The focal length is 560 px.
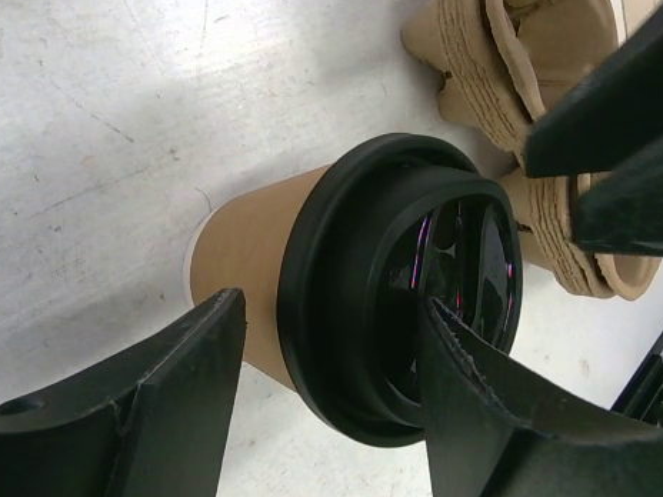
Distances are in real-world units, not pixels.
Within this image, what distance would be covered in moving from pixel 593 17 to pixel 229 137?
20.3 cm

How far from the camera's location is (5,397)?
179 mm

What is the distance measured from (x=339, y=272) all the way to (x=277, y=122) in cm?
12.5

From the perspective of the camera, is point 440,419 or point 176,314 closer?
point 440,419

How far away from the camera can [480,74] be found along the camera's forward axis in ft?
0.799

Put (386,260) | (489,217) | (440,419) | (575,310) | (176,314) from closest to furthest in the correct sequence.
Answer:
(440,419) < (386,260) < (489,217) < (176,314) < (575,310)

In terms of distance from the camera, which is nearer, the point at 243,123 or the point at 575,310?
the point at 243,123

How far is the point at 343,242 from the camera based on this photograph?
13.6 cm

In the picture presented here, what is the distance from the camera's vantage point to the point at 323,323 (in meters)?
0.135

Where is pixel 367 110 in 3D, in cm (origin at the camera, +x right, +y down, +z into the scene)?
(1.8, -6.7, 27.3)

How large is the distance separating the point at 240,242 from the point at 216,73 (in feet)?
0.276

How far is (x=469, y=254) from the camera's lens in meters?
0.158

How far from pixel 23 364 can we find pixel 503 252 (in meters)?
0.155

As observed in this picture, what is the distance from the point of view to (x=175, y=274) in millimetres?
214

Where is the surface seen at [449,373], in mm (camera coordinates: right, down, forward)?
(20, 21, 96)

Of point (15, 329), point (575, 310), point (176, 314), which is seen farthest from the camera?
point (575, 310)

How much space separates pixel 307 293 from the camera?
134mm

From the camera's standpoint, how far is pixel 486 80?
0.244m

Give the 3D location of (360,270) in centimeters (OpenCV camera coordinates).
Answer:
(0.7, 0.5, 12.9)

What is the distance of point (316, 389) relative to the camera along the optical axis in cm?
13.8

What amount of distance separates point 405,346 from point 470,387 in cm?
5.8

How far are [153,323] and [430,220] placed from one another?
0.119 meters

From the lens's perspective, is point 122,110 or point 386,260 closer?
point 386,260
